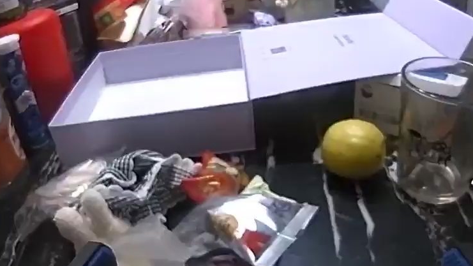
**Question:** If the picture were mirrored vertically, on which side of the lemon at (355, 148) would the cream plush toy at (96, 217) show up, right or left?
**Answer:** left

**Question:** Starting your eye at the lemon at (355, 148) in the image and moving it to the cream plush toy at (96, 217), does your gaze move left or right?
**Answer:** left

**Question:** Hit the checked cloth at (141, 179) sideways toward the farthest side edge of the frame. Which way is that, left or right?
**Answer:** right

